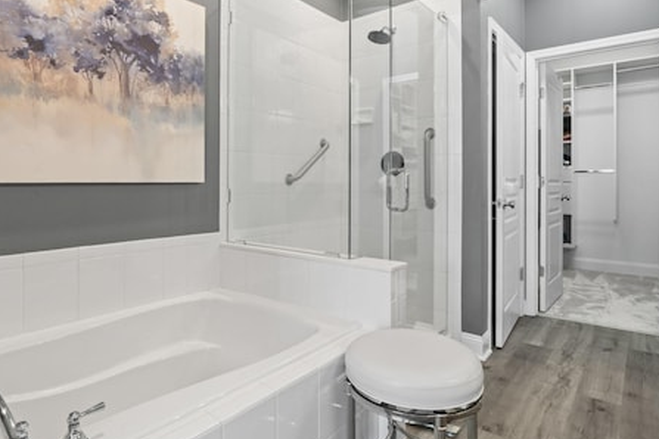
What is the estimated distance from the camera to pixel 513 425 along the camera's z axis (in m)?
2.09

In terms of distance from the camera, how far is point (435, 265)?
2782 mm

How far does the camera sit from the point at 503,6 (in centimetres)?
309

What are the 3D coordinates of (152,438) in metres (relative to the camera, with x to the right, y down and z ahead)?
(-0.41, 0.50, 1.00)

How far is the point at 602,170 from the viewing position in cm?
509

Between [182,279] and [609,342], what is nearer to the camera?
[182,279]

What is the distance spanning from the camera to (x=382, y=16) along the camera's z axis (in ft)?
7.47

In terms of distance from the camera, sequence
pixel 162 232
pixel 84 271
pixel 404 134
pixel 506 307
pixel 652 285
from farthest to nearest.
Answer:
1. pixel 652 285
2. pixel 506 307
3. pixel 404 134
4. pixel 162 232
5. pixel 84 271

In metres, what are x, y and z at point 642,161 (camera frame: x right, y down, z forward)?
(3.41, -0.67, 5.04)

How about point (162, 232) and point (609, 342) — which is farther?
point (609, 342)

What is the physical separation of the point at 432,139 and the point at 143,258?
1787mm

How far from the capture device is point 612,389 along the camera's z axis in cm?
249

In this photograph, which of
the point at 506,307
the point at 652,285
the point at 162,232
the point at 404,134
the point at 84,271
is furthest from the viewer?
the point at 652,285

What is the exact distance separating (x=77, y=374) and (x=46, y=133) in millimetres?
943

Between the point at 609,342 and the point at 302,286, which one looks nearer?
the point at 302,286

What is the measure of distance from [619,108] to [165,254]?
5.25 meters

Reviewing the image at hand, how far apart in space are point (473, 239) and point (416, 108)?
88cm

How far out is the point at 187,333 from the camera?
6.81 ft

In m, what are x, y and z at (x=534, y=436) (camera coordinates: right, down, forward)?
(0.86, 0.91, 2.01)

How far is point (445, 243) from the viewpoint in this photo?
2.81m

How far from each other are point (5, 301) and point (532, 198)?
359 centimetres

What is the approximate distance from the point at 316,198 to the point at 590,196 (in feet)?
13.9

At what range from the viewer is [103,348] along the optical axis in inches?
68.3
